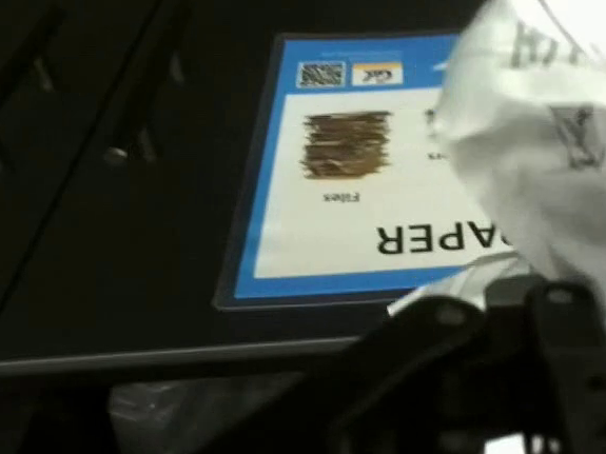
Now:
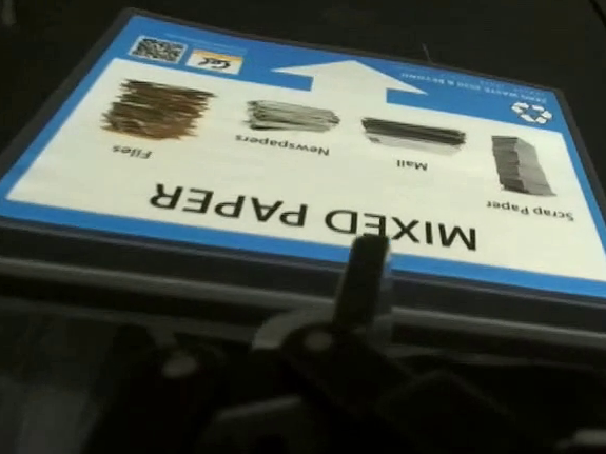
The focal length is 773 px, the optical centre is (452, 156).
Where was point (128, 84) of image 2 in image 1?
[309, 122]
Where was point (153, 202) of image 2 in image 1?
[381, 250]
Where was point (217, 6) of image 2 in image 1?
[355, 9]
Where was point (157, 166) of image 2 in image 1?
[370, 208]
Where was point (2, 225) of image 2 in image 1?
[263, 308]
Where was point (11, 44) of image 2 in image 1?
[191, 105]
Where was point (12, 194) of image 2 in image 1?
[257, 272]
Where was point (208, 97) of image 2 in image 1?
[385, 117]
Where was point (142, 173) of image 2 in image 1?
[360, 219]
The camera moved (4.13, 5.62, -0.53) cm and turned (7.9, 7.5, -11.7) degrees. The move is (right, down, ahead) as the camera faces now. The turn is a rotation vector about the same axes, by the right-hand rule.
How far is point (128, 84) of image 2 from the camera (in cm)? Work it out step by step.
Same point in image 1: (309, 122)
Lens distortion: small
Corrected for the turn = (309, 122) rotated by (-7.9, -7.5, 11.7) degrees = (201, 189)
Parallax in y = 189 - 84 = 105 px
Pixels from centre = 189 - 156 = 33 px
Depth = (focal length · move down - pixels from centre · move ahead) / parallax = (773 · 5.62 - 33 · (-0.53)) / 105 = (4344.26 - (-17.49)) / 105 = 4361.75 / 105 = 41.5 cm
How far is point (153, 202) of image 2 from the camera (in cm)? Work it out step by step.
Same point in image 1: (381, 250)
Lens distortion: small
Corrected for the turn = (381, 250) rotated by (-7.9, -7.5, 11.7) degrees = (245, 336)
Parallax in y = 336 - 202 = 134 px
Pixels from centre = 336 - 156 = 180 px
Depth = (focal length · move down - pixels from centre · move ahead) / parallax = (773 · 5.62 - 180 · (-0.53)) / 134 = (4344.26 - (-95.4)) / 134 = 4439.66 / 134 = 33.1 cm
